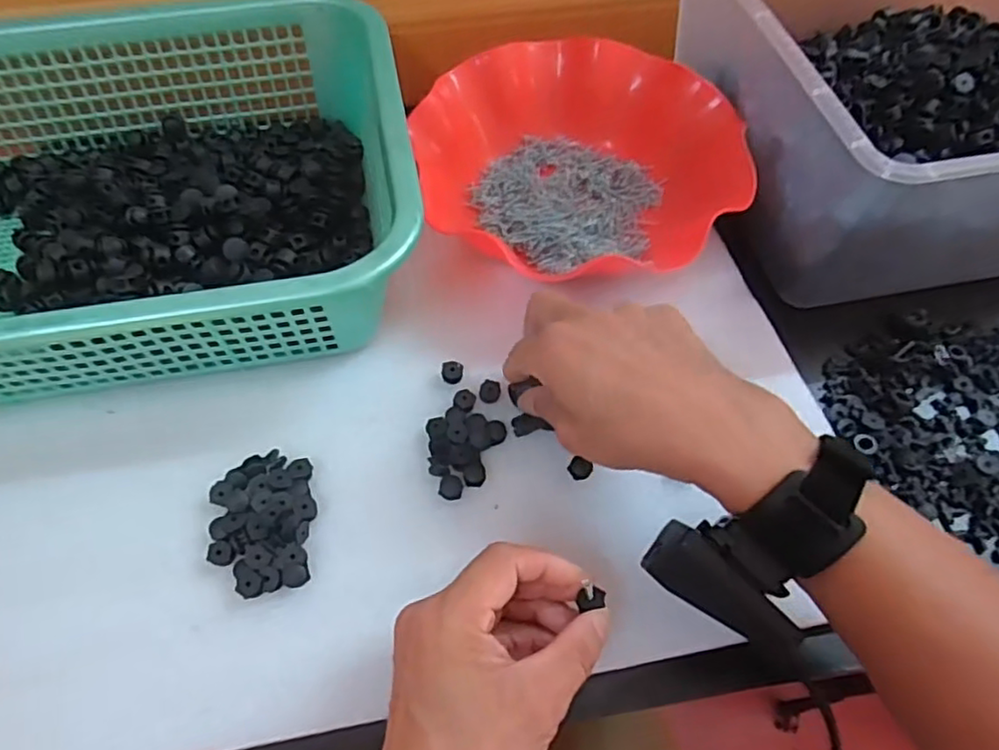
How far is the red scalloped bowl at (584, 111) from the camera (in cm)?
46.4
